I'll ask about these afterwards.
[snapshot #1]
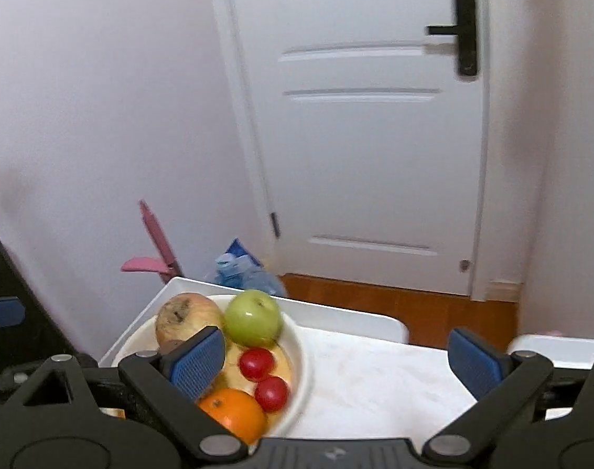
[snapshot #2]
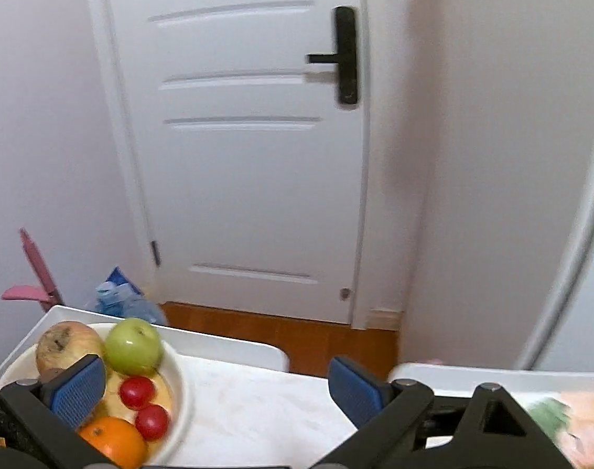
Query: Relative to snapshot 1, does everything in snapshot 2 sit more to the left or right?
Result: left
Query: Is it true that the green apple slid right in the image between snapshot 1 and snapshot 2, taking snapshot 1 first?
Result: no
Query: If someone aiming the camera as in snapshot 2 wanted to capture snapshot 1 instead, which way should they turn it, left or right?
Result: left
